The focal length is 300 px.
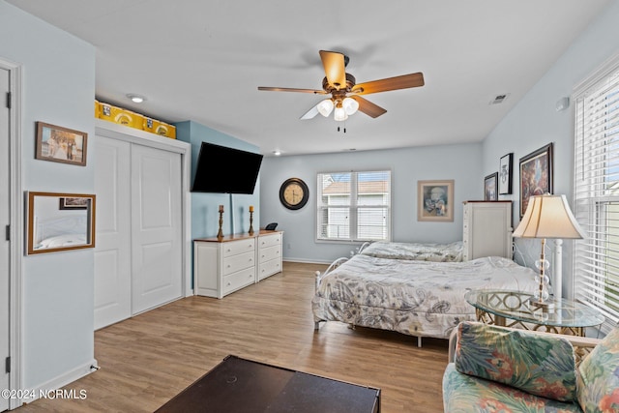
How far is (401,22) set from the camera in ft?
6.38

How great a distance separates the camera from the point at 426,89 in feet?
9.96

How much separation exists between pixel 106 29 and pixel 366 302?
2.98 metres

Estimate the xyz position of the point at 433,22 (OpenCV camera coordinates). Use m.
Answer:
(0.80, -1.18, 1.95)

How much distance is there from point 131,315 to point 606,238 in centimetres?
437

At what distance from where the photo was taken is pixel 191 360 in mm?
2512

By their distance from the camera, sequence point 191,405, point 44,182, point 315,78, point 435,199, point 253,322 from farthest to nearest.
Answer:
point 435,199
point 253,322
point 315,78
point 44,182
point 191,405

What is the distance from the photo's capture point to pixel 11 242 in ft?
6.11

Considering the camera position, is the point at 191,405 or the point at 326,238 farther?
the point at 326,238

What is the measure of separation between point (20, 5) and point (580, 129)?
12.2 ft

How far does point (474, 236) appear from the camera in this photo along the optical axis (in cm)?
368

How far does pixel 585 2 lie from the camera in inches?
68.5

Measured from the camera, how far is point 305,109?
367cm

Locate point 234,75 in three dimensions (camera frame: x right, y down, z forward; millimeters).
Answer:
(-680, -1184, 2744)

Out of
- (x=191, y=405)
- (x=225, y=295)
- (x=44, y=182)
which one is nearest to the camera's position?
(x=191, y=405)

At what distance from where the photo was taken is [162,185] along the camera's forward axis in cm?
397

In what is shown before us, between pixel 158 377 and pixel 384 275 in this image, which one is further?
pixel 384 275

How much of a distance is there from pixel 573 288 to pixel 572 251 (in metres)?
0.26

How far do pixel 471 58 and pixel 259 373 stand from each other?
2698 mm

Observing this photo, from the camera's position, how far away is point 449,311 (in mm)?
2621

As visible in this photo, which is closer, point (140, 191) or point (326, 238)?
point (140, 191)

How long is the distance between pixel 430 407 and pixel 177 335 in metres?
2.34

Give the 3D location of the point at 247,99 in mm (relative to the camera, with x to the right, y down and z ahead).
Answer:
(-685, -1179, 3322)
